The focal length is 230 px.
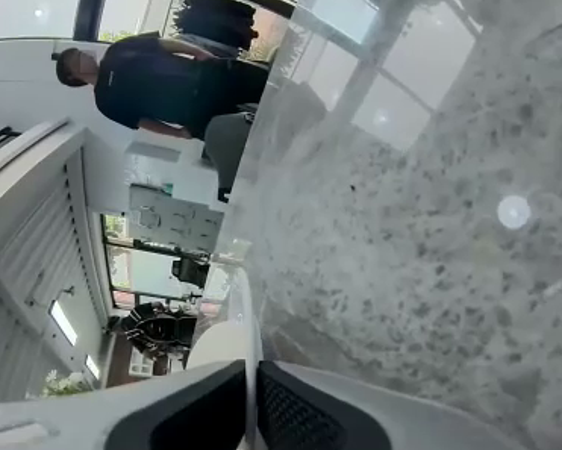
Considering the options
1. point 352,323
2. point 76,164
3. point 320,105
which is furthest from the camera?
point 76,164

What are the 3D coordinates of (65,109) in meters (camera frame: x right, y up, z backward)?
(-2.691, 1.598, -2.090)

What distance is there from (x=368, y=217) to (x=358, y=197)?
0.048 ft

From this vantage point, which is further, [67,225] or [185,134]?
[67,225]

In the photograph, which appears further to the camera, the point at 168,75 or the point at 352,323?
the point at 168,75

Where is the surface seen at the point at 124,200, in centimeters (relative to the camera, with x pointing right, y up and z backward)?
(-241.0, 43.4, -310.4)

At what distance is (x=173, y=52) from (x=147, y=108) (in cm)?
37.6

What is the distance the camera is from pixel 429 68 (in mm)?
89

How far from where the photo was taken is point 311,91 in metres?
0.199

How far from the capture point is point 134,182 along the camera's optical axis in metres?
2.634

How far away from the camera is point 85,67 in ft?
3.182

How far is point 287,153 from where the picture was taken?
0.729 feet

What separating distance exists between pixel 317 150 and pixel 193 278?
13.037 feet

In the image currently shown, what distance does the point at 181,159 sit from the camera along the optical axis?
2.588m

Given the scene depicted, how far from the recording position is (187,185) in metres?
2.667

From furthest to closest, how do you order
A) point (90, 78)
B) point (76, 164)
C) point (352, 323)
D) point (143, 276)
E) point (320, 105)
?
point (143, 276) > point (76, 164) > point (90, 78) > point (320, 105) > point (352, 323)

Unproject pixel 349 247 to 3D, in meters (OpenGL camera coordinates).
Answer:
(0.036, -0.012, -0.119)

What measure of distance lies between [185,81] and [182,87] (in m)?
0.039

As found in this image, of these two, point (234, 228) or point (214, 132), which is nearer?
point (234, 228)

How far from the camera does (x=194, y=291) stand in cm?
408.4

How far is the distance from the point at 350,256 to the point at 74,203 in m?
4.229

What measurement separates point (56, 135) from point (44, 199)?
847mm

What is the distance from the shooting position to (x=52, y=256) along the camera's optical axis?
2.402 metres
